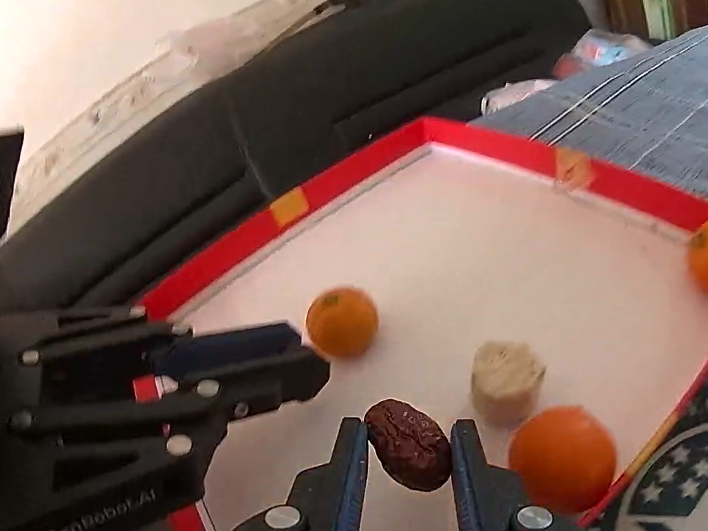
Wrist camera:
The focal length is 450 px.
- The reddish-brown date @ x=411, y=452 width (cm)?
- 1.8 cm.
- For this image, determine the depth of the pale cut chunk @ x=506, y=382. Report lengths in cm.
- 14.5 cm.
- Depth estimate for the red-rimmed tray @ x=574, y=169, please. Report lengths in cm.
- 23.5 cm.
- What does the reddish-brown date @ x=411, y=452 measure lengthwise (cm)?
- 2.9 cm.
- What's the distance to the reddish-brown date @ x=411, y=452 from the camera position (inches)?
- 4.4 in.
